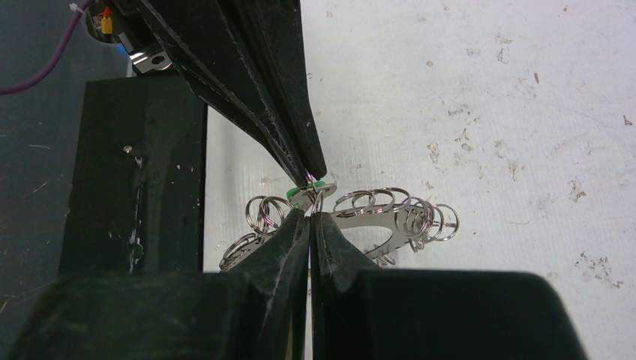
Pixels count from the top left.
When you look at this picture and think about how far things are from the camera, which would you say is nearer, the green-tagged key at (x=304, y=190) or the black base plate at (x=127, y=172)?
The green-tagged key is closer.
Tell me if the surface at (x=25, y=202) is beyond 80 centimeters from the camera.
no
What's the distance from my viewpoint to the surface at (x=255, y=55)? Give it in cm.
11.6 centimeters, roughly.
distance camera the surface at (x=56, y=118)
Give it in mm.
About 352 millimeters.
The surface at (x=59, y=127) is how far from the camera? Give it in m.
Looks like 0.348 meters.
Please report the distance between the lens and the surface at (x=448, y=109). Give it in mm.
That's 330 millimeters.
